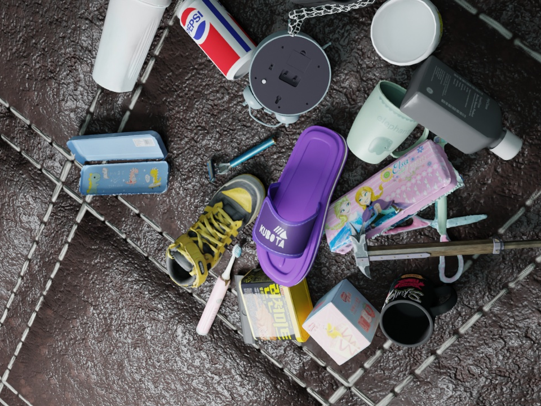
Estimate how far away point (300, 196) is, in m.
0.777
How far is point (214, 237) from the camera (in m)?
0.867
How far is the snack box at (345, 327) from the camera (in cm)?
88.7
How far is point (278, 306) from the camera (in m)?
0.901
